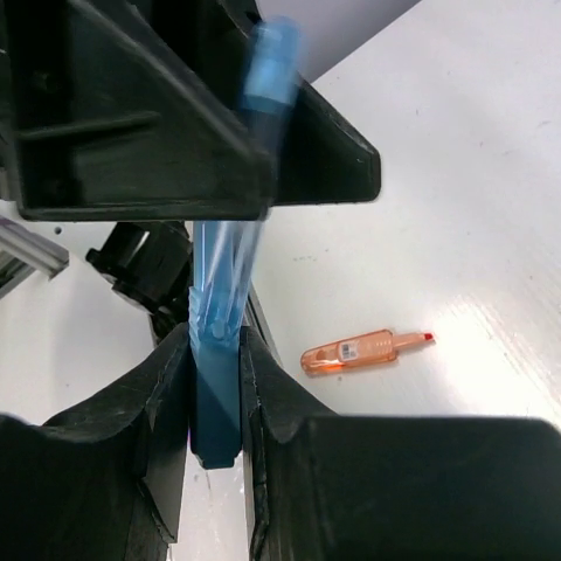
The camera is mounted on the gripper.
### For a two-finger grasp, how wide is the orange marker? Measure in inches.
1.0 inches

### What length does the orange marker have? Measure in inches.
4.4 inches

